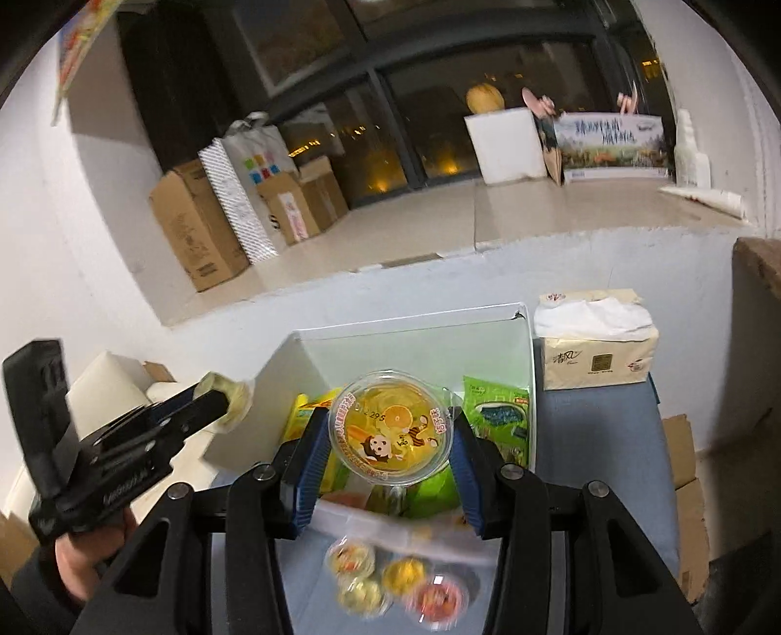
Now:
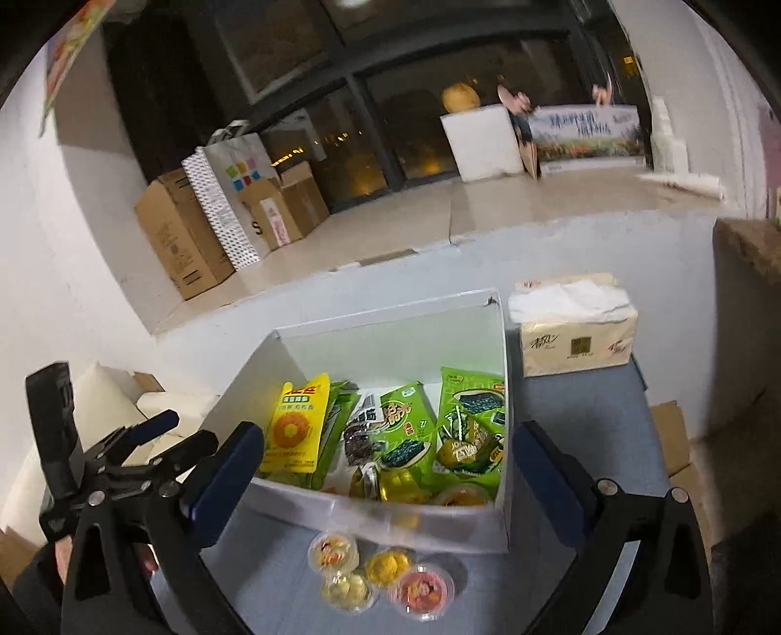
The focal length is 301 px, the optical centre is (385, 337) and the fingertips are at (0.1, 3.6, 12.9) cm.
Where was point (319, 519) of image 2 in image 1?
[337, 526]
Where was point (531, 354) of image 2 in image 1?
[553, 369]
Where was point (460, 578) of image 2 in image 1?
[473, 588]
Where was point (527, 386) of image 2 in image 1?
[547, 399]
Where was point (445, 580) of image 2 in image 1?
[461, 591]
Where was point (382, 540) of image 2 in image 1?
[399, 548]
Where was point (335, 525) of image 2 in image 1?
[353, 533]
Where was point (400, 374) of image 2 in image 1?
[422, 382]
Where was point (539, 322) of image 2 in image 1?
[563, 337]
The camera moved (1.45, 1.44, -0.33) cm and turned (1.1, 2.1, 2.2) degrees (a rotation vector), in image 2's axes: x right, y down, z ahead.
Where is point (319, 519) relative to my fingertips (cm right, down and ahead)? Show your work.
Match in image 1: (337, 526)
Lens distortion: too large to triangulate
Depth ≈ 21.1 cm
Right of the camera ≈ -5.3 cm
Down from the camera ≈ 14.9 cm
Offset = (right, down, depth) - fingertips = (-5.3, 14.9, 21.1) - (0.1, 3.6, 12.9) = (-5.4, 11.3, 8.2) cm
Would closing now pinch that exact spot? no
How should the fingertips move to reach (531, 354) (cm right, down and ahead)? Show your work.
Match in image 1: (553, 369)
Lens distortion: too large to triangulate
Depth ≈ 29.1 cm
Right of the camera ≈ 15.5 cm
Down from the camera ≈ 1.8 cm
Offset = (right, down, depth) - fingertips = (15.5, 1.8, 29.1) - (0.1, 3.6, 12.9) = (15.4, -1.8, 16.2) cm
Would closing now pinch that exact spot? no
